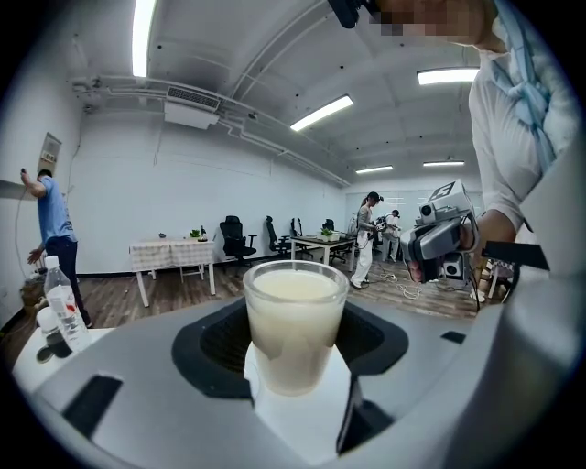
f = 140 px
Which sits further from the lens, the spot at pixel 256,184 or the spot at pixel 290,193? Answer in JSON. -> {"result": "spot at pixel 290,193"}
I'm wondering how far the spot at pixel 320,170 is from the spot at pixel 256,184. Report lengths in feet. Answer in JSON. -> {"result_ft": 7.2}
In terms of distance to the camera, which is greater: the spot at pixel 222,197 or the spot at pixel 252,231? Answer in JSON. -> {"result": "spot at pixel 252,231"}
